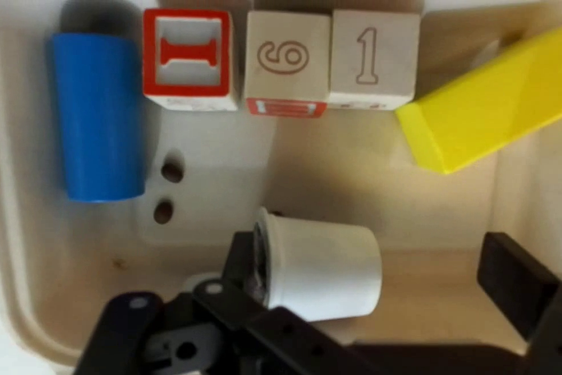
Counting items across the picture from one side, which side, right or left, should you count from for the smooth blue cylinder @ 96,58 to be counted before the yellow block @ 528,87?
left

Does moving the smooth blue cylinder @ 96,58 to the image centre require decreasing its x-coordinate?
no

